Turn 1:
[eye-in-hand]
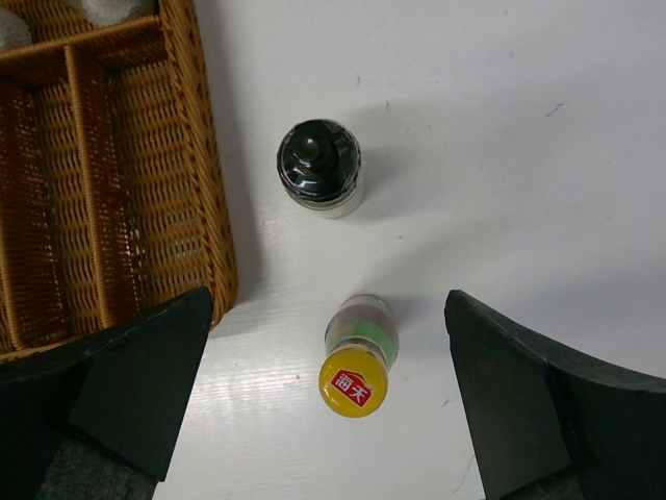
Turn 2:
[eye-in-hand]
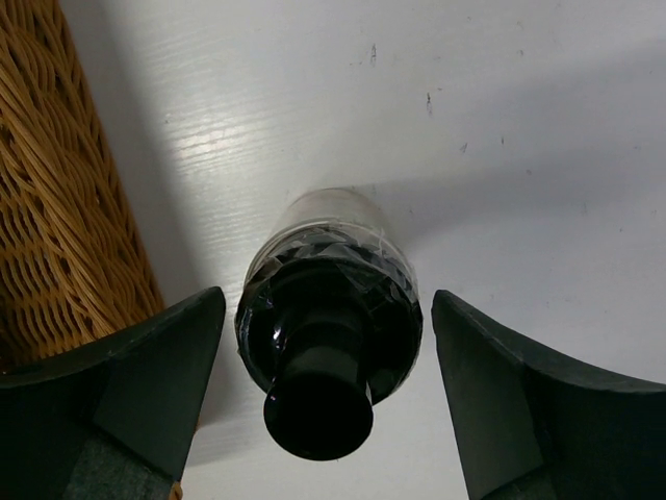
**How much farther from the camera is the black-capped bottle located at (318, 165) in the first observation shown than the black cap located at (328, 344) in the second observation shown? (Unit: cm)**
15.8 cm

